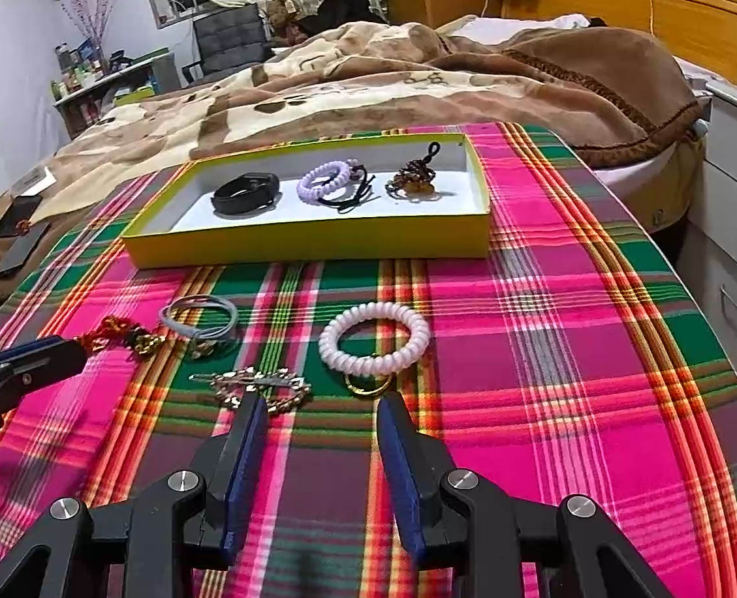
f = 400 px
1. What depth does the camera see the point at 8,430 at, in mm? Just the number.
175
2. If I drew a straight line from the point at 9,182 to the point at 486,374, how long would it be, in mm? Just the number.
2241
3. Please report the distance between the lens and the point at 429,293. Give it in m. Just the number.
0.233
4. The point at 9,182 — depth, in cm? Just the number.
133.5
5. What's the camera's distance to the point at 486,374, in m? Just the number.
0.187
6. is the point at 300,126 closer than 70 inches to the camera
yes
